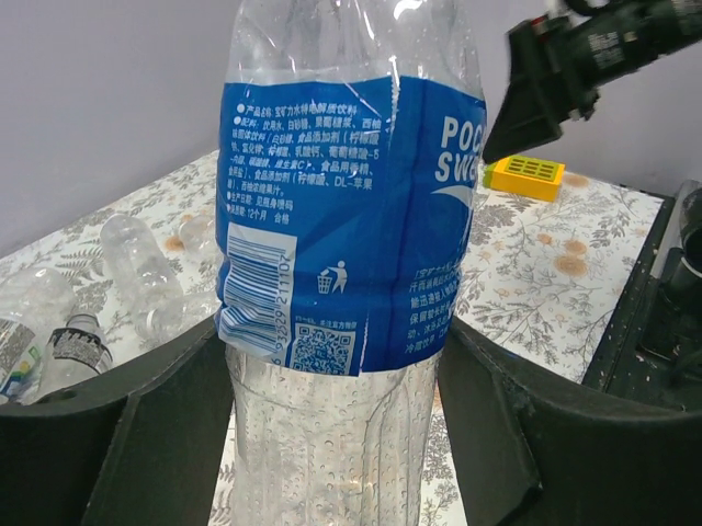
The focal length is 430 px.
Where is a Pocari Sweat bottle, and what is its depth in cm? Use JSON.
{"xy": [352, 134], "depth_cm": 8.3}
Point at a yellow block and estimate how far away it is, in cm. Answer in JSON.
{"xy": [524, 175], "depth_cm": 64.9}
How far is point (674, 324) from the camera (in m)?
0.462
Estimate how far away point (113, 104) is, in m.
0.663
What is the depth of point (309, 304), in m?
0.091
